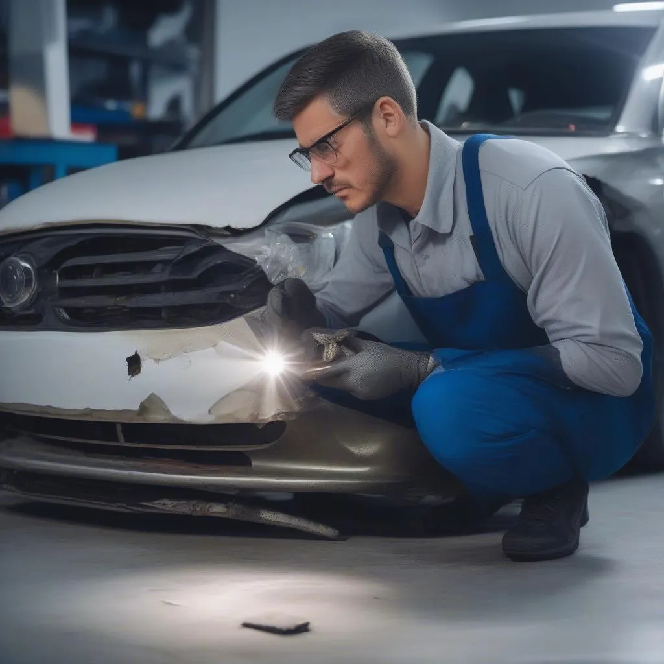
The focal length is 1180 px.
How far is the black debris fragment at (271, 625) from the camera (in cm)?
194.2
